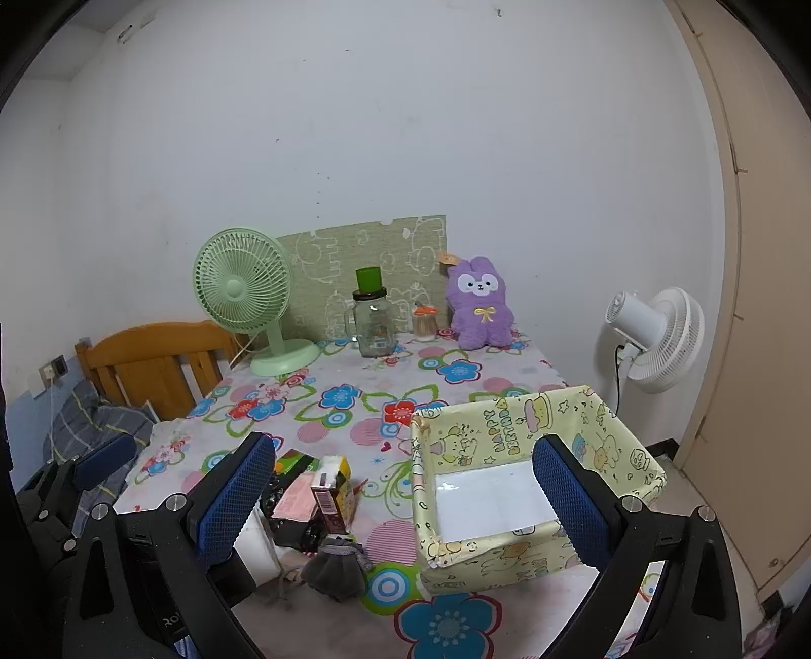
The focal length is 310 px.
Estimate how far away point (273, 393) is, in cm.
56.9
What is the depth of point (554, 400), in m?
0.30
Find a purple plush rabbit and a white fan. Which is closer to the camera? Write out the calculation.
Purple plush rabbit: at (482, 319), depth ≈ 63.2 cm
White fan: at (663, 330), depth ≈ 56.9 cm
Comparison: 56.9 < 63.2
Closer to the camera: white fan
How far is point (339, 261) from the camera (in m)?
0.73
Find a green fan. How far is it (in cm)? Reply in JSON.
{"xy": [243, 275], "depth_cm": 51.6}
